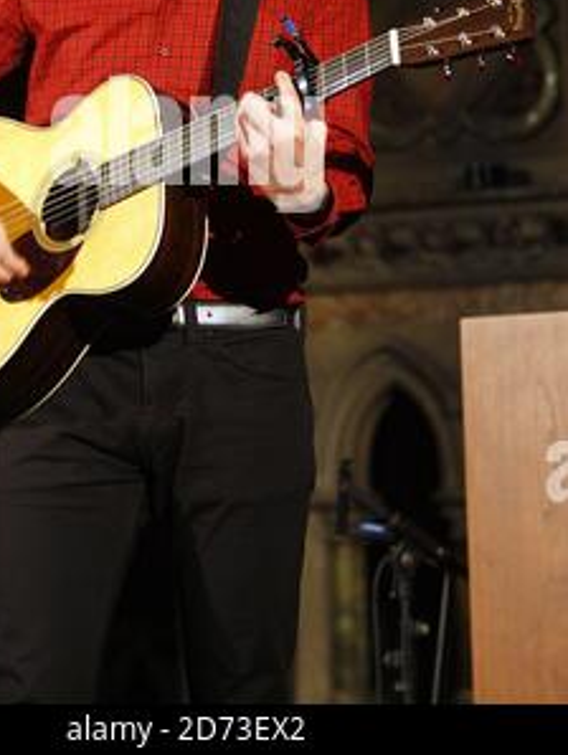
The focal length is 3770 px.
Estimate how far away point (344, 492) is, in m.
11.761
